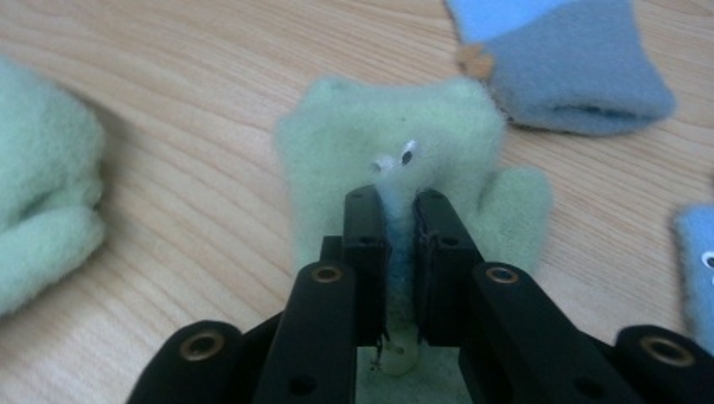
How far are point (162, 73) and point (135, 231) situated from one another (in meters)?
0.070

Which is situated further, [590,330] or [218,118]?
[218,118]

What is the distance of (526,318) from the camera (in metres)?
0.056

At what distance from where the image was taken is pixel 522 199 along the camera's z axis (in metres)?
0.096

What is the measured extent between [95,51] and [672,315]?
23.3cm

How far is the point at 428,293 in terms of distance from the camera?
71 millimetres

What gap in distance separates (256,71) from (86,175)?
73 mm

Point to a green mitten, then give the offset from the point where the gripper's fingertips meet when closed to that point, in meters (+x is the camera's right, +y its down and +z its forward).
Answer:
(354, 127), offset (-0.009, -0.026, -0.019)

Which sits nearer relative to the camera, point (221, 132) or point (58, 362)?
point (58, 362)

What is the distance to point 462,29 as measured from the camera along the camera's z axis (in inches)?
6.12

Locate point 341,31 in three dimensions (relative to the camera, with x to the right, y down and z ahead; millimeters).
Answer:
(-7, -75, 161)

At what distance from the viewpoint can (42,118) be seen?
10.6 centimetres

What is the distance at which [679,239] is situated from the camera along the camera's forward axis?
0.383 ft

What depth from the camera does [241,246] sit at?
4.66 inches

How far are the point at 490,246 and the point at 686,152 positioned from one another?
0.097 m

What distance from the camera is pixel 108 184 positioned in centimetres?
12.8

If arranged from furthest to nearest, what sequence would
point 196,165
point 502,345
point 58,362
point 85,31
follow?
point 85,31 → point 196,165 → point 58,362 → point 502,345

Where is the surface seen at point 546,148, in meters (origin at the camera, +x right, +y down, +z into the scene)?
(0.070, -0.019, 0.134)
